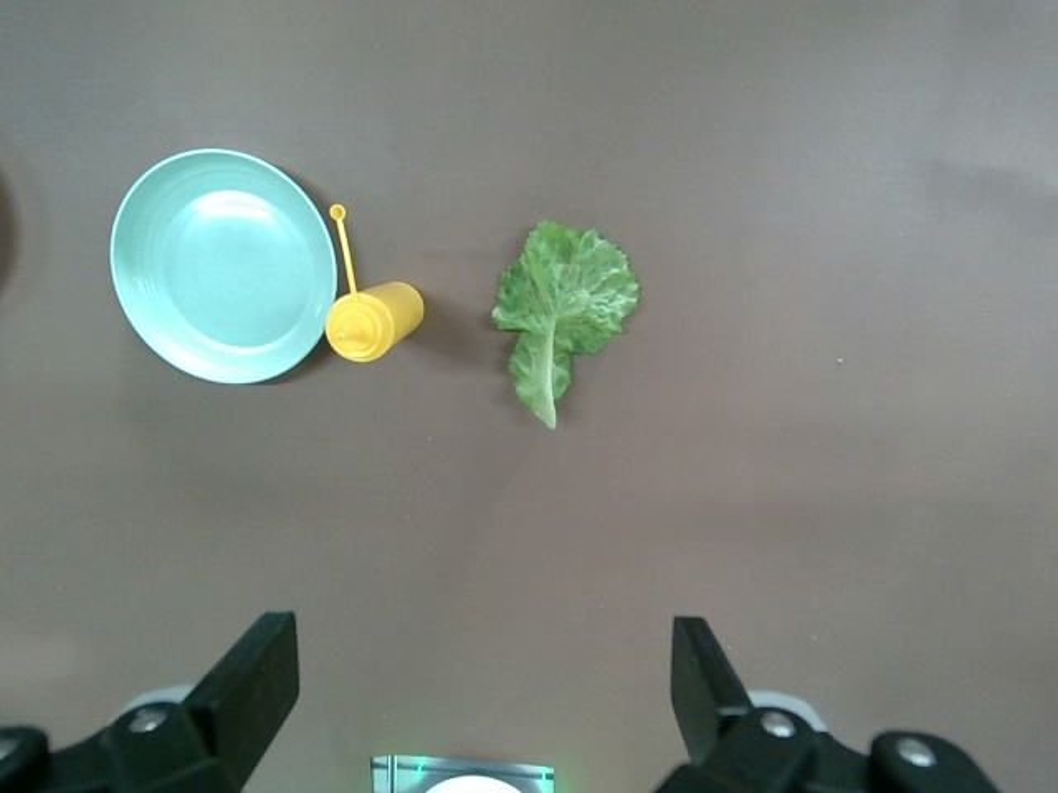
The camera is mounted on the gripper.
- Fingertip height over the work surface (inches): 16.9
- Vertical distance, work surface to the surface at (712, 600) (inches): 0.0
